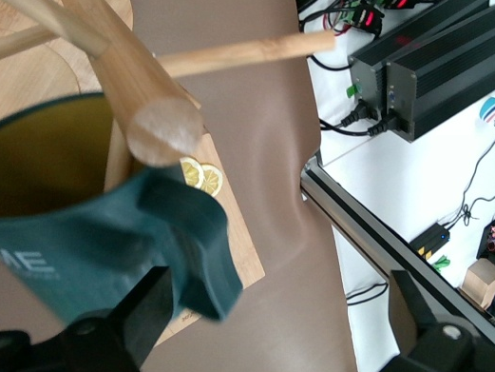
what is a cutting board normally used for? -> it's for chopping food on without damaging the counter.
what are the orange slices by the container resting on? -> they look like lemon slices, on a wooden board
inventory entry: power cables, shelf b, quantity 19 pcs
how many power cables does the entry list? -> 19 pcs
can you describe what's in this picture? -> a dark green container holding wooden utensils sits near a wooden board on a brown surface, with a metal rail, black boxes and cables off to the right.
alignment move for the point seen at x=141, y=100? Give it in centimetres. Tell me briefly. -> Roughly 4.0 centimetres to the left and 8.2 centimetres up.
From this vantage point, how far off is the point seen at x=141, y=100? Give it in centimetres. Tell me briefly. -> Close to 11.4 centimetres.
